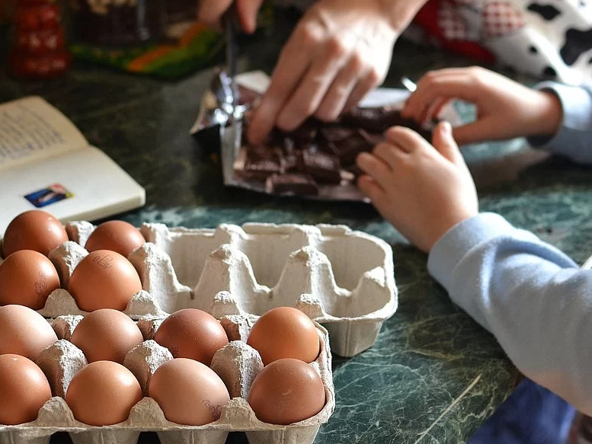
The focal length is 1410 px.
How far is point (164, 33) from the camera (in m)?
1.24
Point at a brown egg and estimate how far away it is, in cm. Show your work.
Position in the image: (188, 392)
Edges: (152, 376), (223, 407)
Apparent size = sqrt((223 - 152)^2 + (407 - 376)^2) = 77 px
Real size ≈ 4.1 cm
Distance from the camera = focal length * real size / apparent size = 1410 * 4.1 / 77 = 75.1 cm
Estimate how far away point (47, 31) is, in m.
1.15
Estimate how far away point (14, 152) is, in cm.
103.3
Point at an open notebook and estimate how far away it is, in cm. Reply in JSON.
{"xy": [9, 174], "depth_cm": 100.9}
